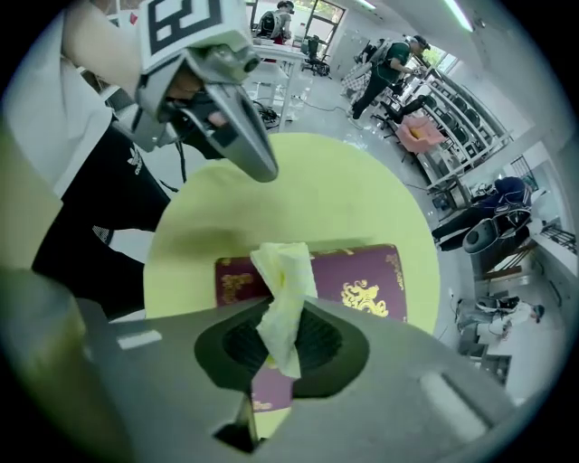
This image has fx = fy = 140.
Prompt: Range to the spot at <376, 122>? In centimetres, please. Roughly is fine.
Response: 215 centimetres

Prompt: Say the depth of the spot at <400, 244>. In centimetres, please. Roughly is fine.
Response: 22 centimetres

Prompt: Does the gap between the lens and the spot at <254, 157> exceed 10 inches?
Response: no

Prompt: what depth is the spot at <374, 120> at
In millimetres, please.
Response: 2147 millimetres

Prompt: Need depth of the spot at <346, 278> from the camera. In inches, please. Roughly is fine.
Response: 5 inches

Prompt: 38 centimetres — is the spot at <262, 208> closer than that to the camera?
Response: yes

